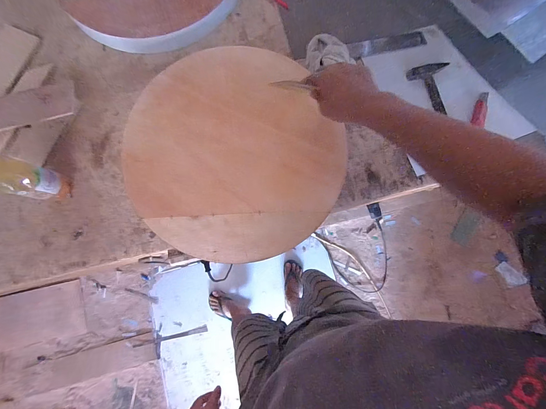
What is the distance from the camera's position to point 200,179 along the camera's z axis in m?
0.546

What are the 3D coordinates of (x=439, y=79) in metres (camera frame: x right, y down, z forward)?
(0.428, -0.323, 0.639)

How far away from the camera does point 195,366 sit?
1.242m

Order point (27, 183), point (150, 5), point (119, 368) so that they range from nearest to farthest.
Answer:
1. point (27, 183)
2. point (150, 5)
3. point (119, 368)

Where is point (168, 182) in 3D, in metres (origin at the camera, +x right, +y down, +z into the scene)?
(-0.228, -0.048, 0.543)

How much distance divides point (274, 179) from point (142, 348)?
1.217 m

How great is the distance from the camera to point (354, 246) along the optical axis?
1.345 meters

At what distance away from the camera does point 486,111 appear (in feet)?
2.039

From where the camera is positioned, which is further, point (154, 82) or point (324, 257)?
point (324, 257)

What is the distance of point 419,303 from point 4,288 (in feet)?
5.303

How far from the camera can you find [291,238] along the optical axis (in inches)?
21.15

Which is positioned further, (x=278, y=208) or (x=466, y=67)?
(x=466, y=67)

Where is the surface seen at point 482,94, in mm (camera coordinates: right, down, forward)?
(519, -272, 616)

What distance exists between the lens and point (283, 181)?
54.5 cm

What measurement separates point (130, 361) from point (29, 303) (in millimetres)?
543

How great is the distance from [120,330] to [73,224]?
944 millimetres

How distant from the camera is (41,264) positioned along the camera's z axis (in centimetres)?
55.0

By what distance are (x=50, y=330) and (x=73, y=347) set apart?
0.520 feet

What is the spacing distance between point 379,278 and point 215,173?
114.4 cm

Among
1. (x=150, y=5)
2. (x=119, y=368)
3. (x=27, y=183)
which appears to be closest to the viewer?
(x=27, y=183)

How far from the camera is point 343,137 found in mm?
540

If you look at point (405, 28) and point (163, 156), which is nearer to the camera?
point (163, 156)

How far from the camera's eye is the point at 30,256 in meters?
0.557
